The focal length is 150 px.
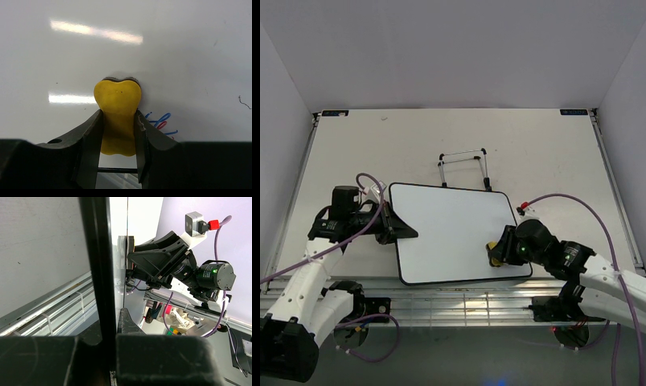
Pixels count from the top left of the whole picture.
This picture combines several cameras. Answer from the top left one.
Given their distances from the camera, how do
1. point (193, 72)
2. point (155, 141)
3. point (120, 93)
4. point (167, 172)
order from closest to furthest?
point (167, 172), point (155, 141), point (120, 93), point (193, 72)

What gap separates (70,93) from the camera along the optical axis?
0.173m

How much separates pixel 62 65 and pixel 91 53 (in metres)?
0.035

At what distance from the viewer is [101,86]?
128 millimetres

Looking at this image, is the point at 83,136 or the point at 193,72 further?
the point at 193,72

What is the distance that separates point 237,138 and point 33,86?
0.227 metres

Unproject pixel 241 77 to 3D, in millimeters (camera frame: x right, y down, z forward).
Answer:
(106, -18, 140)

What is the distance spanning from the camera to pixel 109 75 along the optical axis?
0.545ft

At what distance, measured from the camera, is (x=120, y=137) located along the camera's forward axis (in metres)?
0.140

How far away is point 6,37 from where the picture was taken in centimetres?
15.6

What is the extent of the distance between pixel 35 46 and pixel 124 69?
97 millimetres

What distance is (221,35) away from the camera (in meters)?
0.140

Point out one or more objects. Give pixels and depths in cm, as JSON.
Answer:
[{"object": "eraser", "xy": [117, 112], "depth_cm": 13.1}]

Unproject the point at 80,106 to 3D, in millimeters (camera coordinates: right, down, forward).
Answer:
(-52, 11, 175)

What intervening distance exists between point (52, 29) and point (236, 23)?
17.1 centimetres

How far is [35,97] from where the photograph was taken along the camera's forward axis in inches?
7.04

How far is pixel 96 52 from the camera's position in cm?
16.0

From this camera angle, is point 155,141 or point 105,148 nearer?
point 155,141
